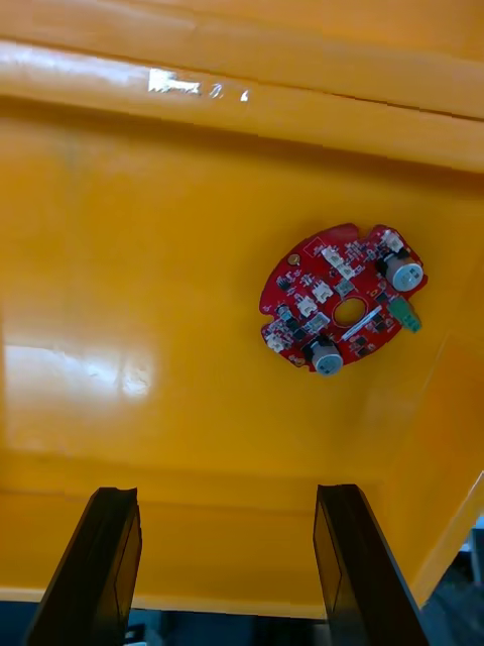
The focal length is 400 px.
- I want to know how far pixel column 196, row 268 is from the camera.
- approximately 21.8 cm
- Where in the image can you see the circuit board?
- column 342, row 300
